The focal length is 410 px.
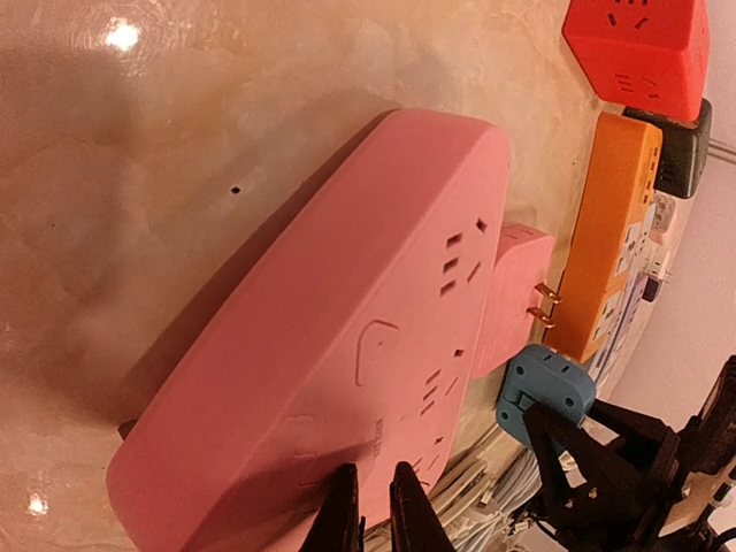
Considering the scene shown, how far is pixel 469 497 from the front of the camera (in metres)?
0.23

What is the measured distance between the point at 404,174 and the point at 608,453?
185mm

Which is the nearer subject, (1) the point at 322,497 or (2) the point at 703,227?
(1) the point at 322,497

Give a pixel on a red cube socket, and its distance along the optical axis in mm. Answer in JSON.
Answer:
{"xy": [638, 47], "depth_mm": 121}

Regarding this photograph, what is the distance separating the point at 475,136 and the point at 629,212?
16.6 cm

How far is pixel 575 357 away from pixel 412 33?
21.9cm

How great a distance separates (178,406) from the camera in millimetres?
69

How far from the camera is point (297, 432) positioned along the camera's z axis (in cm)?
6.9

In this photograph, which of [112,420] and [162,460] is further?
[112,420]

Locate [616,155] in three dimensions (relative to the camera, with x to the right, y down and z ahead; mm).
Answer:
(140, -68, 193)

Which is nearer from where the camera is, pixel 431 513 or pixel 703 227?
pixel 431 513

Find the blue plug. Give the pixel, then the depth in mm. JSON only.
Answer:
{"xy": [546, 385], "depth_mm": 209}

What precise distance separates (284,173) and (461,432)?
0.20m

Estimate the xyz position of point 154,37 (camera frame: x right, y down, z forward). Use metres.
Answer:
(-0.044, -0.049, 0.065)

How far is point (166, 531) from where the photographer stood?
0.06m

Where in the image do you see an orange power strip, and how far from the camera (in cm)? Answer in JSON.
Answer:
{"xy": [615, 230], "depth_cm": 20.4}

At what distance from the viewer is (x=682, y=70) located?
0.378ft

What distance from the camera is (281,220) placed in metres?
0.10

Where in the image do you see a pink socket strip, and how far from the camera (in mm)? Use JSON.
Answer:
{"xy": [346, 334], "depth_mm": 71}

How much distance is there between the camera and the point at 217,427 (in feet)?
0.21

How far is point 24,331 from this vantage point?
0.07 metres
